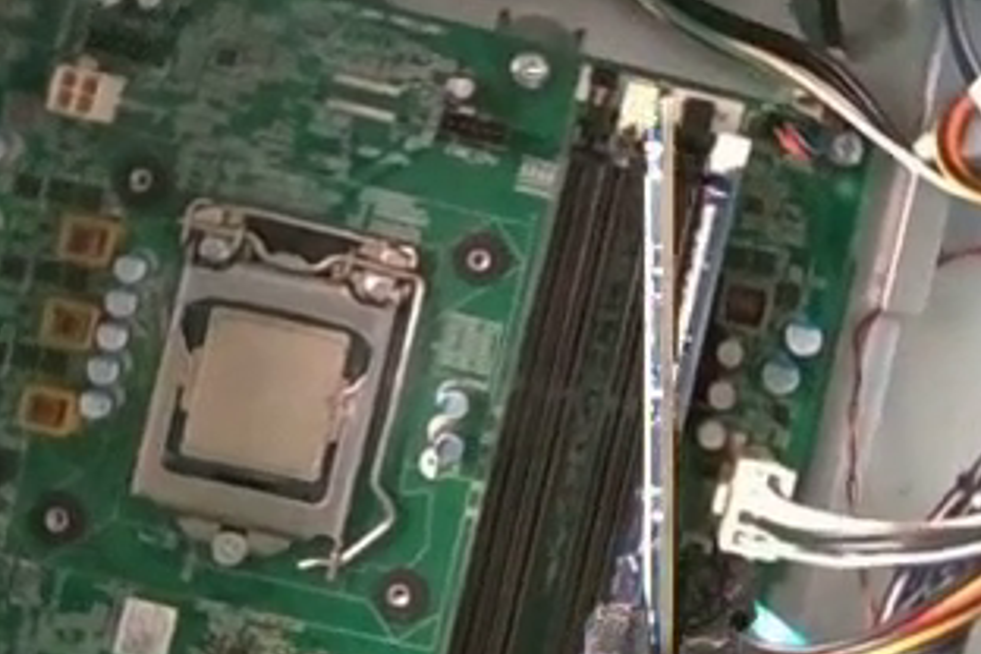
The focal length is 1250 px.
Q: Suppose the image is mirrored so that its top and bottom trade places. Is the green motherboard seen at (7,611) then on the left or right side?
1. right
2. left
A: 2. left
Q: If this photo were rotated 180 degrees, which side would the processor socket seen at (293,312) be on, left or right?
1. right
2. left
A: 1. right
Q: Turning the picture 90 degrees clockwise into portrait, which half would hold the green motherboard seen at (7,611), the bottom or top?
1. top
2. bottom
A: 1. top
